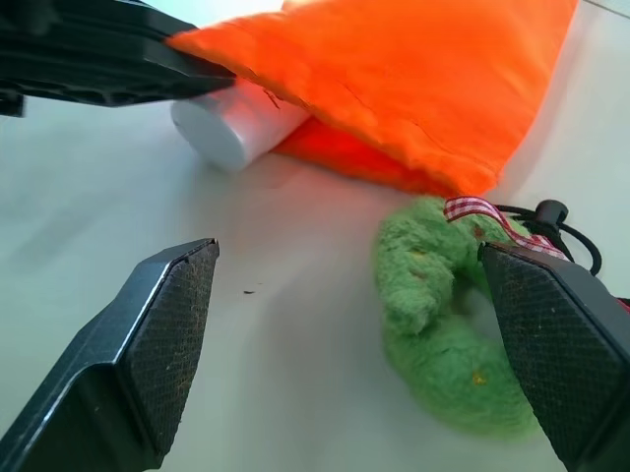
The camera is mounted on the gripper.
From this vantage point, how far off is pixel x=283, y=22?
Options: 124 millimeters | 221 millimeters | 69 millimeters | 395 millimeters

124 millimeters

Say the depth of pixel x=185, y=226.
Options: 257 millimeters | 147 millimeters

147 millimeters

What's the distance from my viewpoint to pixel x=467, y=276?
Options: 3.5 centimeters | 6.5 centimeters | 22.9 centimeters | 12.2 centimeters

12.2 centimeters

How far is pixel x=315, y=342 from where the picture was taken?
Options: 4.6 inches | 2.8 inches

4.6 inches

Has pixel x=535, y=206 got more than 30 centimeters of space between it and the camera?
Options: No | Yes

No

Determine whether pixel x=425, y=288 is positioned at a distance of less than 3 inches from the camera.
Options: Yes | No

No

